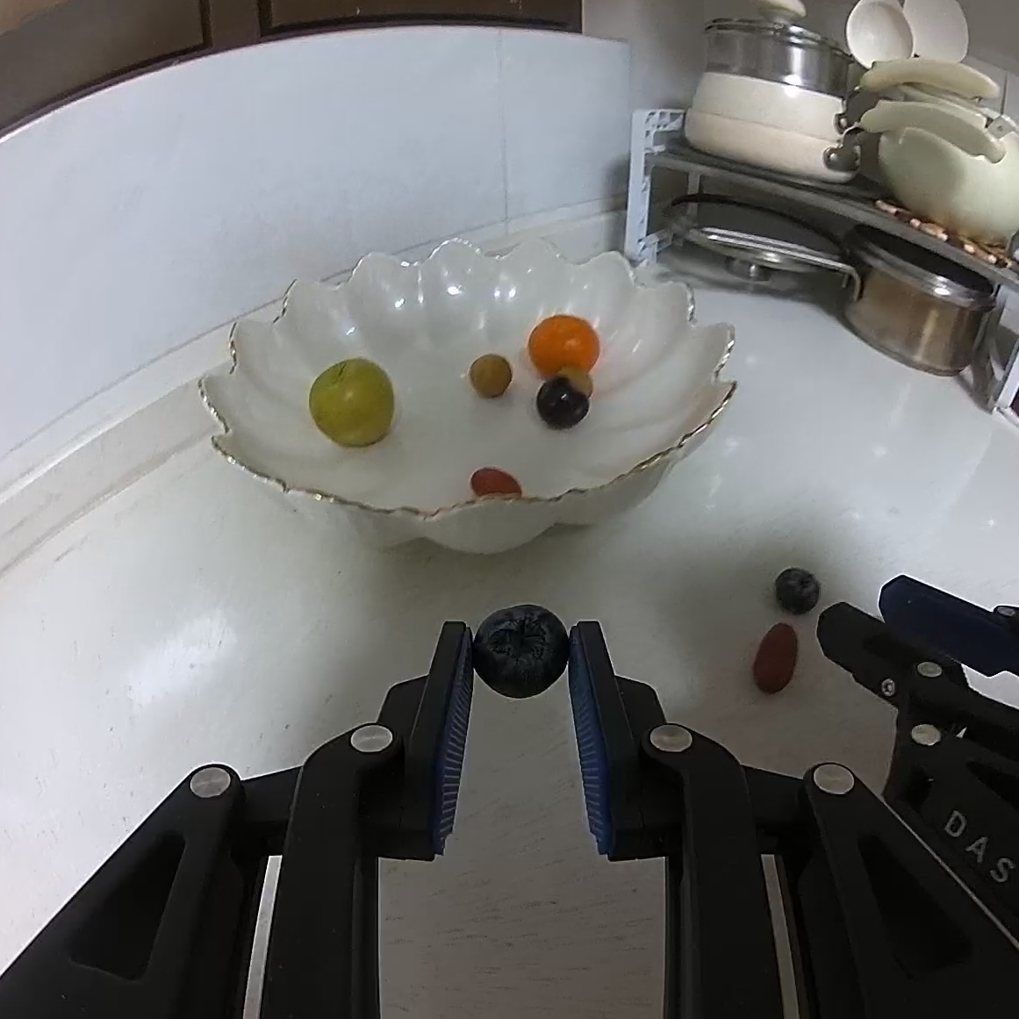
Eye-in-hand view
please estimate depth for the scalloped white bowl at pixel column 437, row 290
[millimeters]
It's 373 mm away.

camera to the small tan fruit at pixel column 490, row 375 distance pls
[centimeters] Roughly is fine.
It's 32 cm away.

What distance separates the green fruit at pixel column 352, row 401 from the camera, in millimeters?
271 mm.

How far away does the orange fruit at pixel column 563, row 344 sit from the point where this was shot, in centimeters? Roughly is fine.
It's 32 cm away.

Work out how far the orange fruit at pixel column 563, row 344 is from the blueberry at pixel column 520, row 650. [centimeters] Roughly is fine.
I'd say 24 cm.

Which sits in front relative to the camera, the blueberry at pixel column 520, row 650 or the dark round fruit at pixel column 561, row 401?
That would be the blueberry.

